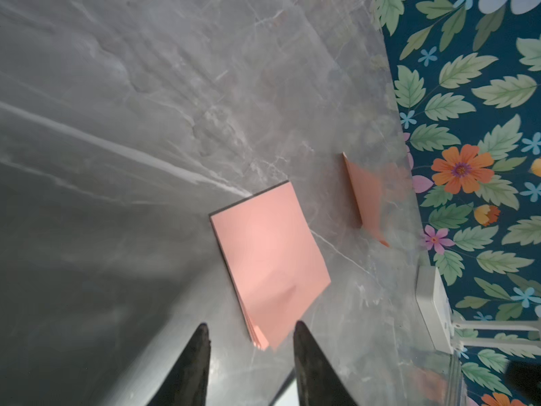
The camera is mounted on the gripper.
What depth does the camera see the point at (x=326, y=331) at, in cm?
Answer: 18.4 centimetres
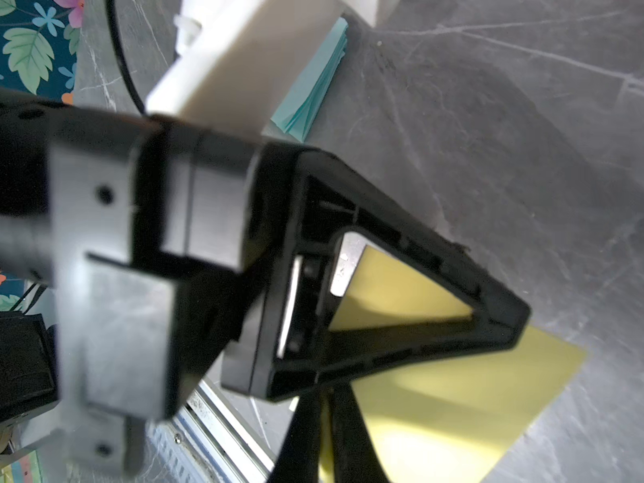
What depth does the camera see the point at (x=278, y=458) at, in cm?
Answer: 6.3 centimetres
